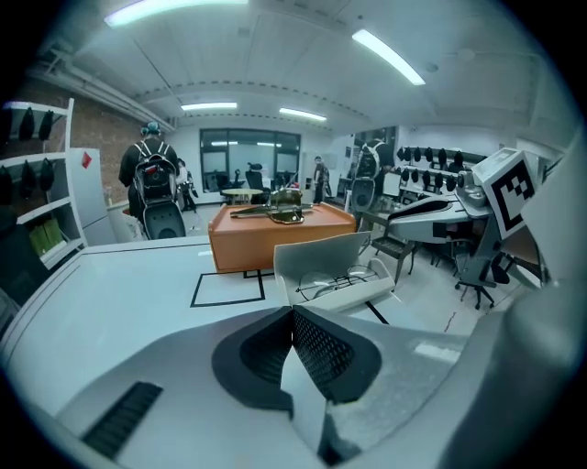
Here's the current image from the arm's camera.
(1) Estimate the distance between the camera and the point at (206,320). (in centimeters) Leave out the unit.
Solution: 12.8
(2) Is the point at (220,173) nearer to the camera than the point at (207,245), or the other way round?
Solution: point at (207,245)
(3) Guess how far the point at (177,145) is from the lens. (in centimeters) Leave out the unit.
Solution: 310.6
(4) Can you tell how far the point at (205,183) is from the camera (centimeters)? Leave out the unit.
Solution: 402.5
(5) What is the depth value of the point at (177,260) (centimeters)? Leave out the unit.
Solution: 21.7
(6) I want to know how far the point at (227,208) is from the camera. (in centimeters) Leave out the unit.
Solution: 27.8
